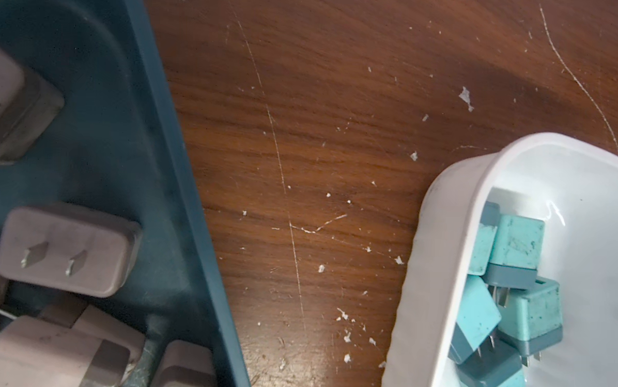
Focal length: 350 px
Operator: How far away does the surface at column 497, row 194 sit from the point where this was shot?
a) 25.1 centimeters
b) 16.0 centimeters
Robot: a)
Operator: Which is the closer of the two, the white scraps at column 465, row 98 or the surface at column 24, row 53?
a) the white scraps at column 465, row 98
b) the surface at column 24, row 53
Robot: b)
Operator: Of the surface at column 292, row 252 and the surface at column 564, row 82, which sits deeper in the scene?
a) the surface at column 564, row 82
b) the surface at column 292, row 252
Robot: a)
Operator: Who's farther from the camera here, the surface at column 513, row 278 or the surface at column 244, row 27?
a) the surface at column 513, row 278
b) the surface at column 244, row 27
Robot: a)
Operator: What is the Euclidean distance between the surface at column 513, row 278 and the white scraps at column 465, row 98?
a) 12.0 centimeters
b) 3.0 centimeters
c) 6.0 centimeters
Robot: a)
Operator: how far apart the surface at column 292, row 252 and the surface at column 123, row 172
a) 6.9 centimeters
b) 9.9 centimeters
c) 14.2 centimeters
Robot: b)
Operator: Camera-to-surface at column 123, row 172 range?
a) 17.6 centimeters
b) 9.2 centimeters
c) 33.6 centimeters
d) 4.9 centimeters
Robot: a)
